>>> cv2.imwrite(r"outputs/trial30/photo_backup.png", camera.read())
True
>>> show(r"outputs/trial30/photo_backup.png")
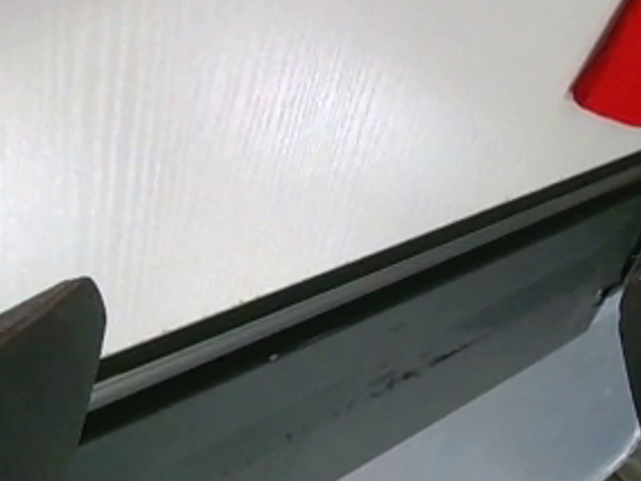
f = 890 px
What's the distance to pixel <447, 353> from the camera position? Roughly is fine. 18 inches
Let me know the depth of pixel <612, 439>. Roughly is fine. 38 inches
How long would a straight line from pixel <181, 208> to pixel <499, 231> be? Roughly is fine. 8 inches
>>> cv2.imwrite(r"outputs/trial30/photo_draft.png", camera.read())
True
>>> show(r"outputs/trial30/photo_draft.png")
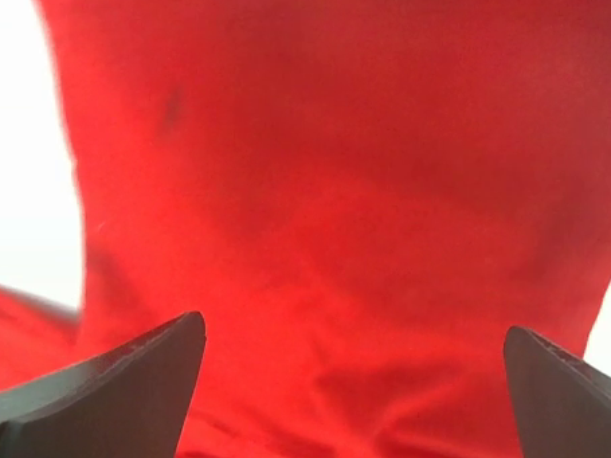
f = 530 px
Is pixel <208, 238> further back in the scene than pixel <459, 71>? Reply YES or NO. YES
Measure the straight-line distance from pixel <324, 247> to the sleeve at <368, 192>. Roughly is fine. 1 inch
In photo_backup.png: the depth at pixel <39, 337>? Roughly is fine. 5 inches
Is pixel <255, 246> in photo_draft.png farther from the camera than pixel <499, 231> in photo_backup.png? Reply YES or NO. NO
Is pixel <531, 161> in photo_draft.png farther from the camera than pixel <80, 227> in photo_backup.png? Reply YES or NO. NO
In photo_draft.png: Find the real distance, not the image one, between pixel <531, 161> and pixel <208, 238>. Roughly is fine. 4 inches
